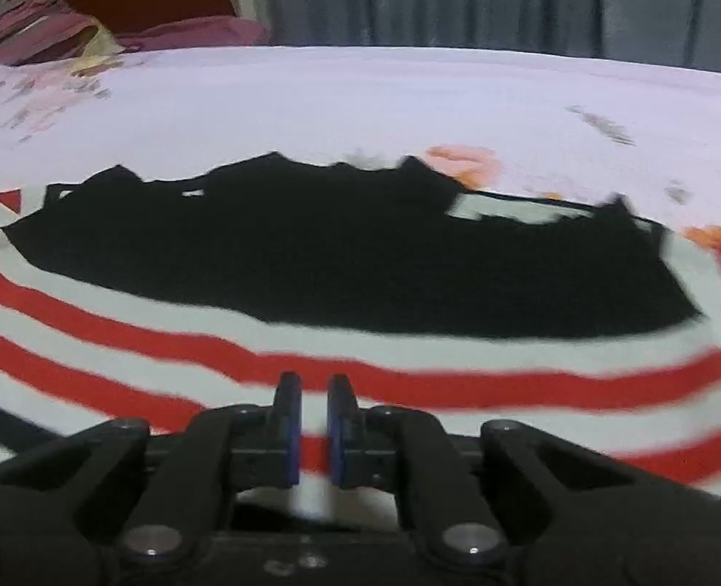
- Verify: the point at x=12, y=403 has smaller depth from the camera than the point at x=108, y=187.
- yes
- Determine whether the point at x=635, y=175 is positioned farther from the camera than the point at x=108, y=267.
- yes
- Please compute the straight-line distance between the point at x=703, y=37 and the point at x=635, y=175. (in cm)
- 119.3 centimeters
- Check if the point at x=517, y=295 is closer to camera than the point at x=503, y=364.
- no
